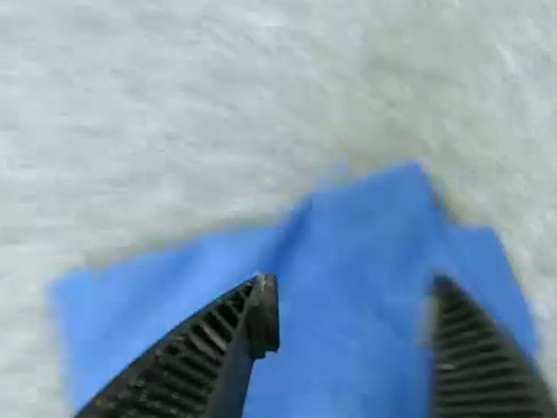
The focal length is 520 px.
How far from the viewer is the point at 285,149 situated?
0.242m

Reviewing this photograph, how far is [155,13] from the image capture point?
10.09 inches

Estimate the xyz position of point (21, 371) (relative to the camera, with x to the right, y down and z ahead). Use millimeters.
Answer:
(-105, 67, 220)

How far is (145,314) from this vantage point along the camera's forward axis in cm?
22.1

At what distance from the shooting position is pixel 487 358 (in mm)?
97

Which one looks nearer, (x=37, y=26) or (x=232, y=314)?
(x=232, y=314)

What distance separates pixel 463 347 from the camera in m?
0.101

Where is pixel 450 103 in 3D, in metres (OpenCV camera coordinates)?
(0.083, -0.051, 0.249)

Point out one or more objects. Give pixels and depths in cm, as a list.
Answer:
- blue shirt (347,280): 22.6 cm

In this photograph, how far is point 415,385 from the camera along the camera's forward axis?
0.713 ft

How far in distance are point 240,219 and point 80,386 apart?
0.094 m

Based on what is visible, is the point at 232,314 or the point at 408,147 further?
the point at 408,147

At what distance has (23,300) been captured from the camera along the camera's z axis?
227 millimetres

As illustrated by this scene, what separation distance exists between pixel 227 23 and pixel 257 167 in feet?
0.243

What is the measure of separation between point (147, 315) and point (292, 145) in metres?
0.098

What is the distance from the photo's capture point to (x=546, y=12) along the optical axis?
263 millimetres

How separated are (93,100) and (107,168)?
34 millimetres
